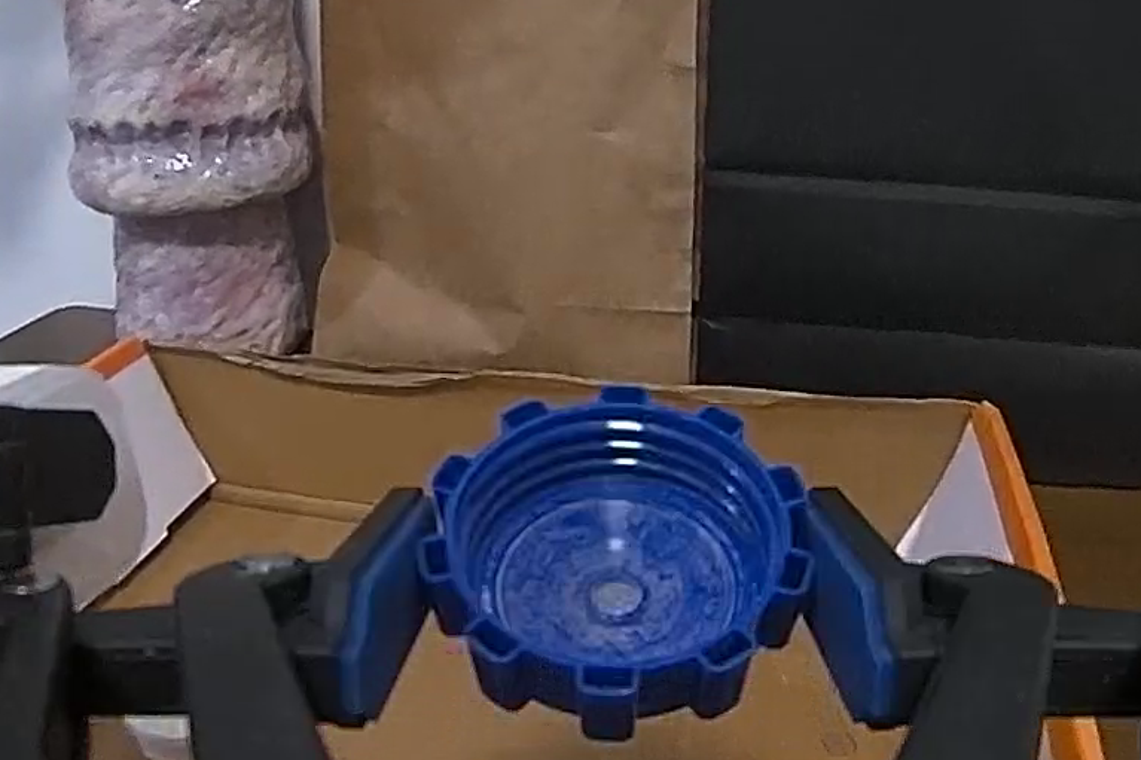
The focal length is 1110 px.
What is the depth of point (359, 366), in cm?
40.6
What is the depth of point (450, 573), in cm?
12.6
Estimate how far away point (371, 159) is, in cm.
55.7
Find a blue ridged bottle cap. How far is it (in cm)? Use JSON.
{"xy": [616, 552], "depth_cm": 14.3}
